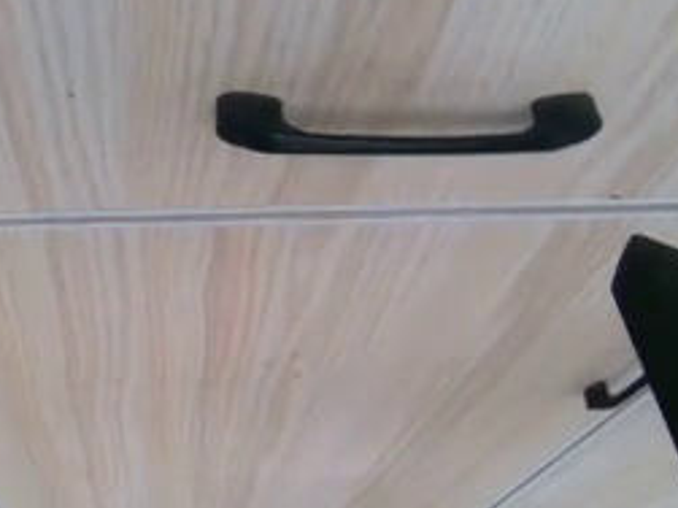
The black handle located at (x=409, y=144) sits 29.1 centimeters from the camera.
Measured from the camera, pixel (x=541, y=6) is 26.7 centimeters away.
Pixel (x=214, y=158) lies at a distance from the black handle located at (x=409, y=144) of about 6.6 centimeters.
The camera is separated from pixel (x=90, y=122) by 27.9 centimeters.
The estimated depth of pixel (x=39, y=322) from the camera is 39.0 centimeters.
